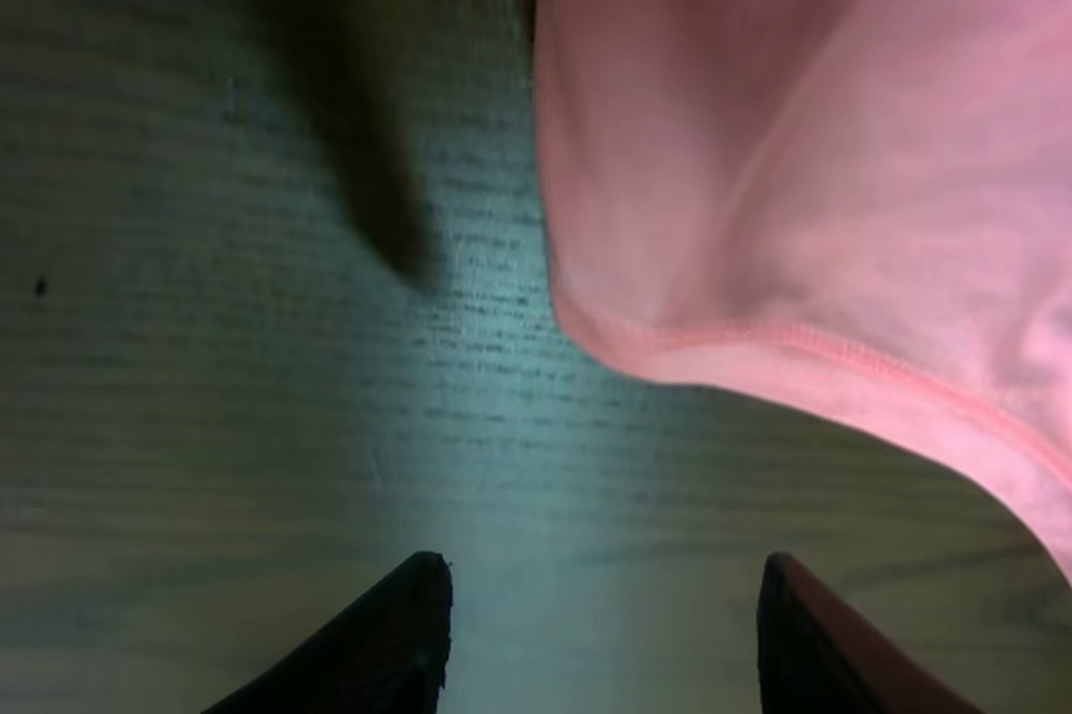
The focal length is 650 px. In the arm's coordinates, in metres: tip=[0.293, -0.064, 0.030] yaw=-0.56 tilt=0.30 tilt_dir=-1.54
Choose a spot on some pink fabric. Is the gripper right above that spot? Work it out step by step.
Pink fabric: pixel (882, 189)
Going straight down, the gripper lands at: (555, 390)
Offset right in the image ≈ 0.056 m
Offset up in the image ≈ 0.040 m
Image right, in the arm's axes = (cos(yaw), sin(yaw)) = (cos(-0.56), sin(-0.56)) = (0.847, -0.531)
Image up, in the arm's axes = (-sin(yaw), cos(yaw)) = (0.531, 0.847)
Move = offset right × image right + offset up × image up = 0.056 × (0.847, -0.531) + 0.040 × (0.531, 0.847) = (0.069, 0.004) m
Target = tip + move = (0.293, -0.064) + (0.069, 0.004) = (0.362, -0.060) m
Length of the move = √(0.069² + 0.004²) = 0.069 m
Lined up (within 0.02 m)? 0.069 ≥ 0.02, so no
